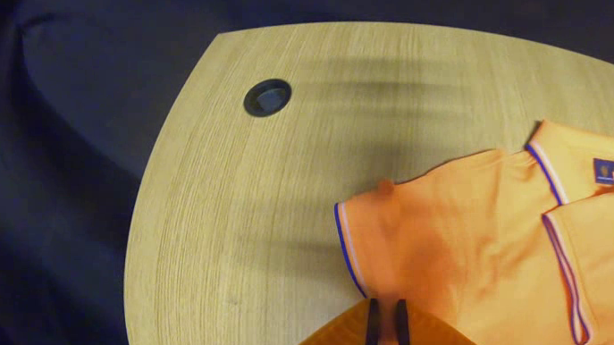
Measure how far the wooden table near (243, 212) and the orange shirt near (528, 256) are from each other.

270 mm

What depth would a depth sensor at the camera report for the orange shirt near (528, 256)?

The camera is 179 mm from the orange shirt near (528, 256).

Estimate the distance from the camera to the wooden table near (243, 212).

Close to 277 mm.

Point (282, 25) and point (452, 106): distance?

Straight line: 281 mm.

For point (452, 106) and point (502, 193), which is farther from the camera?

I think point (452, 106).

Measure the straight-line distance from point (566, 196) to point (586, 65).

253 mm or so.

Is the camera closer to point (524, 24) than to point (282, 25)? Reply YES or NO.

YES.

